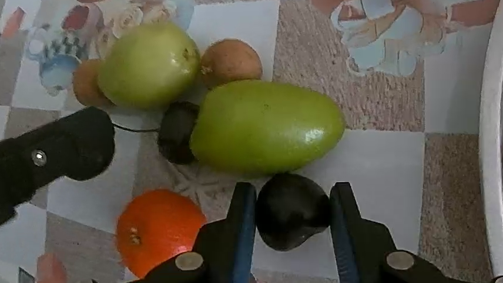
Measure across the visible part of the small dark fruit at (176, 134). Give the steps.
Actual size ~ 2.7 cm
Opposite edges: (175, 164), (179, 101)
Size in the image = sqrt((179 - 175)**2 + (164 - 101)**2) = 63 px
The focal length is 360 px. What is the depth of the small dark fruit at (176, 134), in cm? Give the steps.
Depth = focal length * actual size / size in the image = 360 * 2.7 / 63 = 15.4 cm
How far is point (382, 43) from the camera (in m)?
0.15
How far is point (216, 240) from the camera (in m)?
0.09
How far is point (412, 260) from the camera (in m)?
0.08
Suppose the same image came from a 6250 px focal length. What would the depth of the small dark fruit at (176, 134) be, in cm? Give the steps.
Depth = focal length * actual size / size in the image = 6250 * 2.7 / 63 = 267.9 cm
